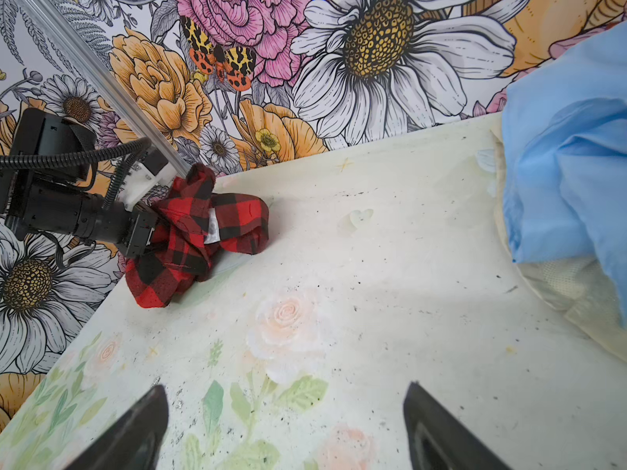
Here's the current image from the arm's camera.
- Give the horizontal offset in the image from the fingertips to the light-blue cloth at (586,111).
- right by 22.1 cm
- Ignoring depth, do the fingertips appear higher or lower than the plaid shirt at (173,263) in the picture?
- lower
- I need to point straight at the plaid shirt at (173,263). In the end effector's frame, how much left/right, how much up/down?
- left by 17.0 cm, down by 11.7 cm
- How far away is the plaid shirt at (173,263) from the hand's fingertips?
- 36.1 cm
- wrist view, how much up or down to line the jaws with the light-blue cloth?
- up by 8.4 cm
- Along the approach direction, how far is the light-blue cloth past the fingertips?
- 14.9 cm
